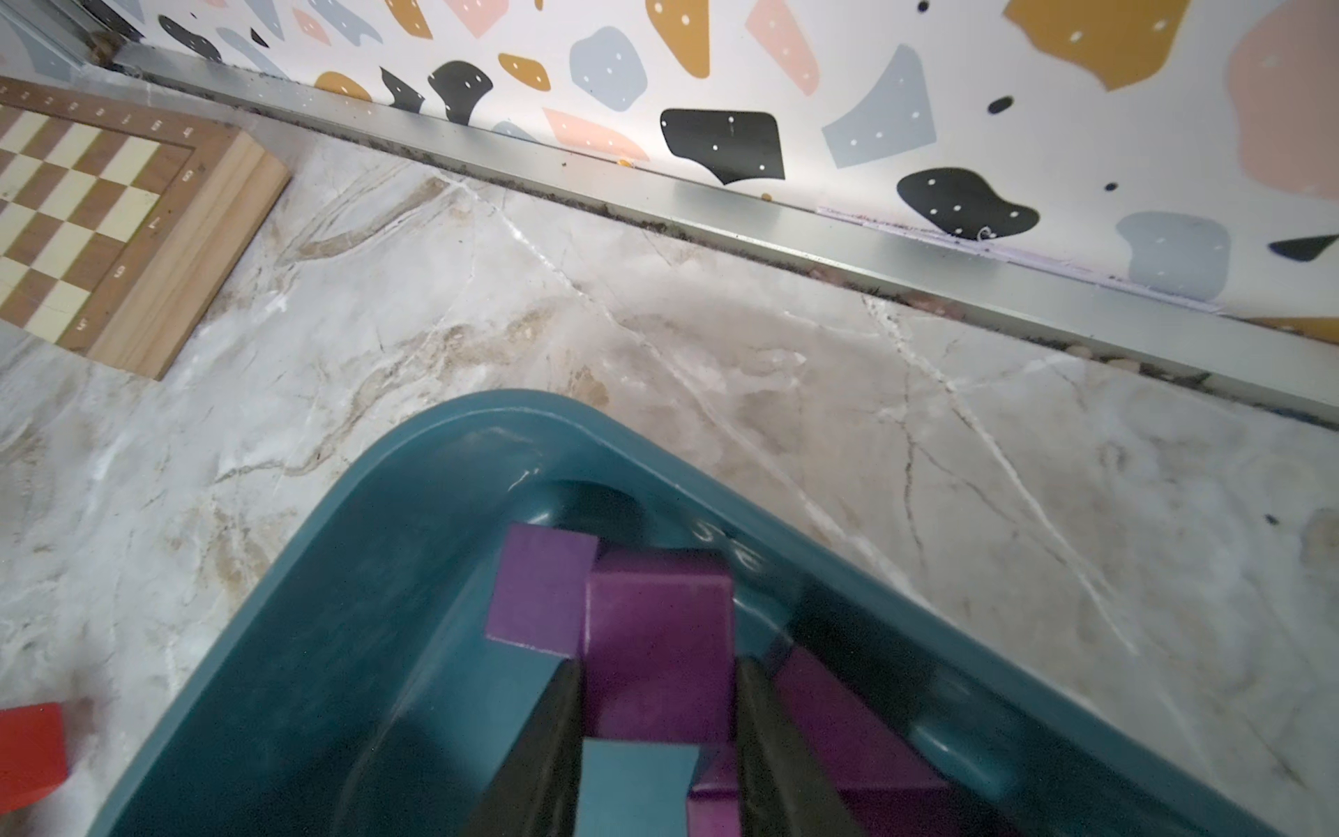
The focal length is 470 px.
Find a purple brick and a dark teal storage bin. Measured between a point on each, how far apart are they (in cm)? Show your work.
Purple brick: at (657, 597), depth ≈ 9.2 cm
Dark teal storage bin: at (346, 716), depth ≈ 14.0 cm
Offset in the image plane ≈ 10.7 cm
Depth offset = 14.0 − 9.2 = 4.8 cm
Straight-line distance = √(offset in the image plane² + depth offset²) = √(10.7² + 4.8²) = 11.7 cm
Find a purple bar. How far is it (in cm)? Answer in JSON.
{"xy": [537, 612], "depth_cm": 12.9}
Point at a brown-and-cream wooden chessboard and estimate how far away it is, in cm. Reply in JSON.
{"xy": [137, 193], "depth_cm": 22.6}
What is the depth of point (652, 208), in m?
0.228
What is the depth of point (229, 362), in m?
0.224
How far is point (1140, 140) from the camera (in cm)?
13.9
